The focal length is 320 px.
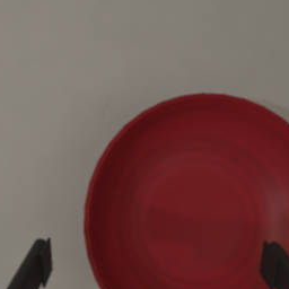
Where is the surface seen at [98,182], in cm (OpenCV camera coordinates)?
(-2.8, 2.3, 19.2)

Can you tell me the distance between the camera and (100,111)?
241mm

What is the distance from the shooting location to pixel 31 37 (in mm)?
246

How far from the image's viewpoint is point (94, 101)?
242 millimetres

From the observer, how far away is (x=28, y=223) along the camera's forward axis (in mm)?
213

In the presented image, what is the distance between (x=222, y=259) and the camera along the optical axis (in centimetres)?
22.5

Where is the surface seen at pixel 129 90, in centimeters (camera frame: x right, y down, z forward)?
(-1.2, -4.0, 24.8)

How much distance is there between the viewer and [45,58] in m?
0.244

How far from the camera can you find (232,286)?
0.217m

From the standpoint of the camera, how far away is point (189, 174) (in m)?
0.236

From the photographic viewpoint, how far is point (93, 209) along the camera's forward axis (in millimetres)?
188
